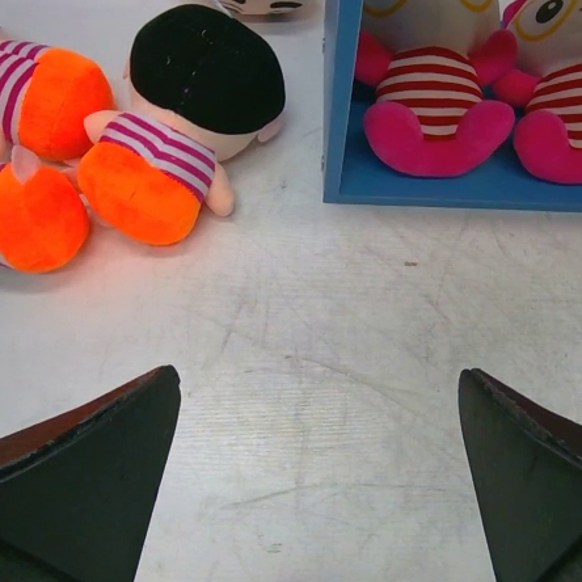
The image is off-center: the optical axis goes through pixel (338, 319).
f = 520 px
Identify the doll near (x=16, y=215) and give its position relative to the camera as x, y, z in cm, using the axes x right, y down, z forward. Answer: (-20.2, -6.5, 32.1)
